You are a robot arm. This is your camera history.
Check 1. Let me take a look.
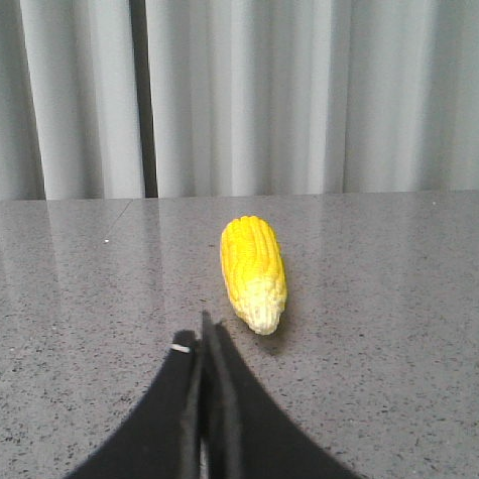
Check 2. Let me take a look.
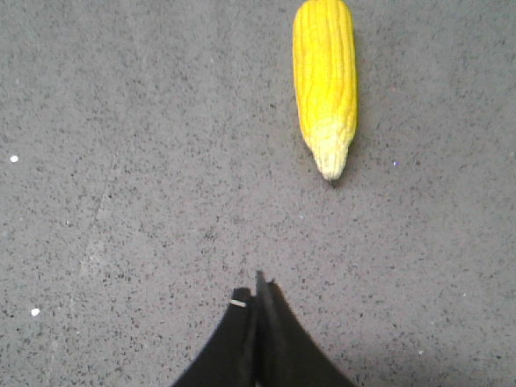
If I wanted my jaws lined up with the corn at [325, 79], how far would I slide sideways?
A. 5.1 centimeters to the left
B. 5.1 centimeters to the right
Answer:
B.
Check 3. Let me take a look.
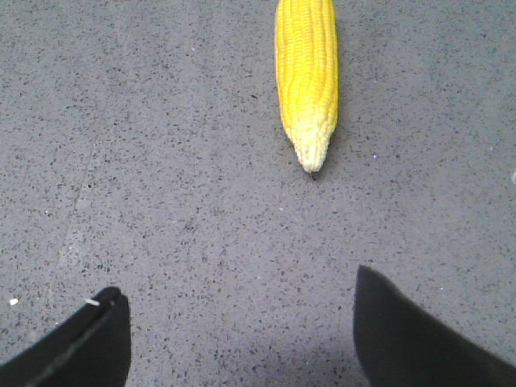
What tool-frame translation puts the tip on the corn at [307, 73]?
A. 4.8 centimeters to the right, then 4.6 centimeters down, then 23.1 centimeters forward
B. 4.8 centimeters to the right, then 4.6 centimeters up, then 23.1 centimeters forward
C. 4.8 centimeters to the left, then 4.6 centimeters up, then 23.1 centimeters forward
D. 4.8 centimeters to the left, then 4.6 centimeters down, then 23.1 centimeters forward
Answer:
B.
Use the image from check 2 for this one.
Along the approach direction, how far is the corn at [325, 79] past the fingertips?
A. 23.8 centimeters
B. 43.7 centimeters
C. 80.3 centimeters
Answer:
A.
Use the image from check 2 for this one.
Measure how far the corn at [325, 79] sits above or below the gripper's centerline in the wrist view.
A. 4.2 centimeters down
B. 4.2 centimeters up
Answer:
B.
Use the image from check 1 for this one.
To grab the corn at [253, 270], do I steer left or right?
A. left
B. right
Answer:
B.
